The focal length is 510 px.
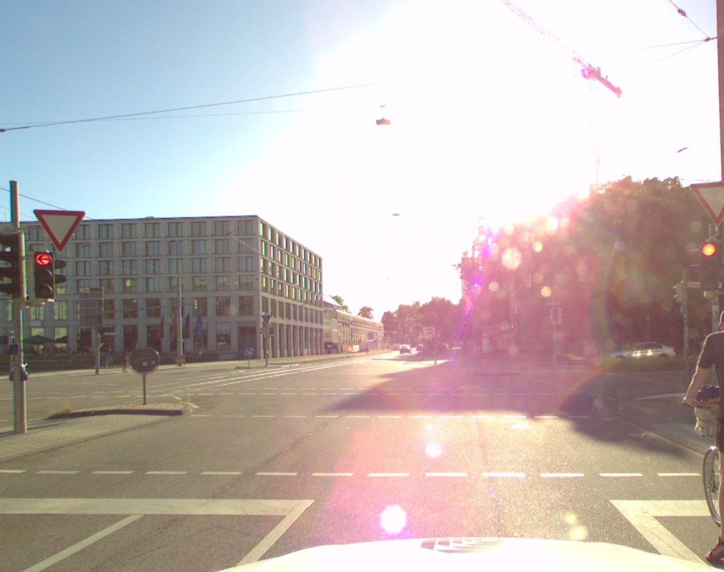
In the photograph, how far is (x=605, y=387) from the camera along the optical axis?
53.7ft

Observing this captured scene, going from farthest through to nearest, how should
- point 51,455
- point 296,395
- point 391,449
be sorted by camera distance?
point 296,395 → point 51,455 → point 391,449

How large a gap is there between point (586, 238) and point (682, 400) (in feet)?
131

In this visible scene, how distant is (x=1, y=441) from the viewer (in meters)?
9.36

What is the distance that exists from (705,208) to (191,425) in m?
10.2

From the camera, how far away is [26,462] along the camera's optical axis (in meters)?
7.76

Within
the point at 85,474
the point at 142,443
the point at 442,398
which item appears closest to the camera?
the point at 85,474

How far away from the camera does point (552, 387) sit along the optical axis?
17079 millimetres

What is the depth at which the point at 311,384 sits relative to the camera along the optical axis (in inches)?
831

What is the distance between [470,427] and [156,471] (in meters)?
5.30

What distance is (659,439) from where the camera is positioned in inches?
295

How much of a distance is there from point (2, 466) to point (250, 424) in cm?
396

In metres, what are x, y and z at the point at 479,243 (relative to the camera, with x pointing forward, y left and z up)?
(50.59, -11.94, 4.23)

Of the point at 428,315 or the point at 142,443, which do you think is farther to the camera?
the point at 428,315

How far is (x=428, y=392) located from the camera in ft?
54.5

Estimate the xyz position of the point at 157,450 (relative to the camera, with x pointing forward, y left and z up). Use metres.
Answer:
(8.29, 3.02, -2.49)

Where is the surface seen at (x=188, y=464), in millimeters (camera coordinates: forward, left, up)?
(7220, 2250, -2382)

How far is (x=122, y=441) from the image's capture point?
9170 mm

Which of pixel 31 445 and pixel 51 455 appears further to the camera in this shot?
pixel 31 445

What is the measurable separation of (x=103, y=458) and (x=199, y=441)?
1.50 meters

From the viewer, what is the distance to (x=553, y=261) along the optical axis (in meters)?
44.6

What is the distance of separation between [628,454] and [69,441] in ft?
29.2

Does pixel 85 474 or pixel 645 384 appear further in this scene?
pixel 645 384
